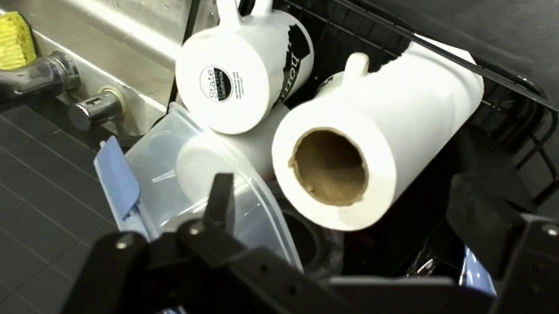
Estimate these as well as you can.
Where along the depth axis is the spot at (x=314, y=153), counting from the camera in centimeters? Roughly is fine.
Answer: Roughly 20 centimeters.
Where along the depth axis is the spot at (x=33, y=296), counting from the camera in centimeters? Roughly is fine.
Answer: Roughly 45 centimeters.
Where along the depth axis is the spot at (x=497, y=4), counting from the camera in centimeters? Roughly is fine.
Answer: Roughly 34 centimeters.
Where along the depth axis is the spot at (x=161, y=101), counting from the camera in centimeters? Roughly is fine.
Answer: Roughly 57 centimeters.
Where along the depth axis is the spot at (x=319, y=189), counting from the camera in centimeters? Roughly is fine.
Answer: Roughly 20 centimeters.
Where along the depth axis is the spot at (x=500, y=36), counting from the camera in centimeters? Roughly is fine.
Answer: Roughly 35 centimeters.
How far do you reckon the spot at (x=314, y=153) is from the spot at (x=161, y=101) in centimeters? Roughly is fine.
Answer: Roughly 42 centimeters.
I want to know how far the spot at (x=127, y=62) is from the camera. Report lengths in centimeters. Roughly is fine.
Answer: Roughly 62 centimeters.
